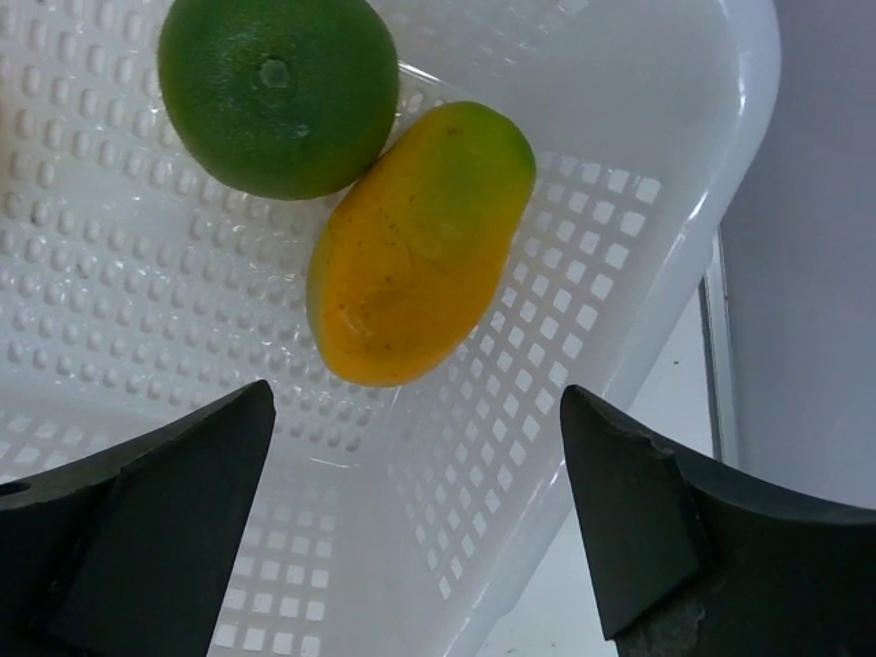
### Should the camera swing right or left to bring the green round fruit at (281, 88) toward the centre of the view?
Left

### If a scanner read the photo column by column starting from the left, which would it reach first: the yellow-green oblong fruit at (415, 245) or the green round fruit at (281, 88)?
The green round fruit

